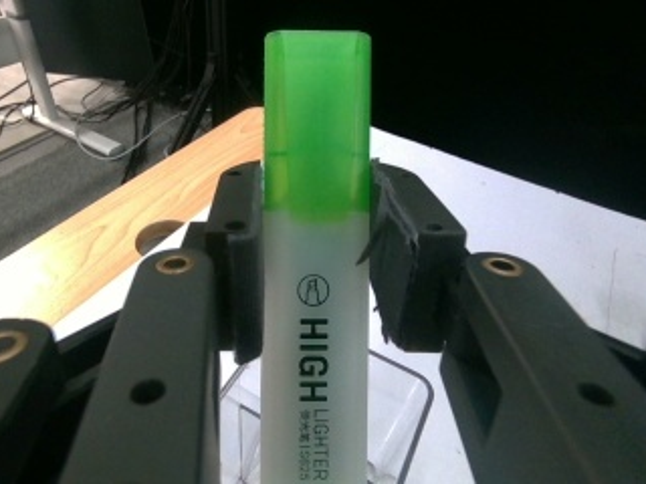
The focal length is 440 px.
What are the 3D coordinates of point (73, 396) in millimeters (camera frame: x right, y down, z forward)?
(-38, 24, 64)

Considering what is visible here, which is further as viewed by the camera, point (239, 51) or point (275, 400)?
point (239, 51)

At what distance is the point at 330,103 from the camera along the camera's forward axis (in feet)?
0.328

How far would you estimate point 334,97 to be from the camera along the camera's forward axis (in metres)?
0.100

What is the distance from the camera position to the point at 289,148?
0.100 meters

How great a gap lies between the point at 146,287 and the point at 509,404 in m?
0.058

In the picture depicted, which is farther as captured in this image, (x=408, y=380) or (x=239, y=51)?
(x=239, y=51)

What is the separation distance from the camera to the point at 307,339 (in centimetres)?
10.2

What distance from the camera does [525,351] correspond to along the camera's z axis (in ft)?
0.208

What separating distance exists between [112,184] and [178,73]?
526 mm

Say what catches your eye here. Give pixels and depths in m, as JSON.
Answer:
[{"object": "highlighter", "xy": [315, 333], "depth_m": 0.102}]

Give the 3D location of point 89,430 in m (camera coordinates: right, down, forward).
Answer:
(-0.026, 0.021, 0.047)

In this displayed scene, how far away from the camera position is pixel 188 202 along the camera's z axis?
0.388m

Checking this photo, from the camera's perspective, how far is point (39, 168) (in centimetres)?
134.7

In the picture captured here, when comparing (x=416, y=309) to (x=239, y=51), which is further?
(x=239, y=51)

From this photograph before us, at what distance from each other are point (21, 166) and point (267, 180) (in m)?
1.590

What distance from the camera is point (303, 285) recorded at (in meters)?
0.102

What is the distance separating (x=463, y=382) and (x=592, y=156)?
90.2 centimetres
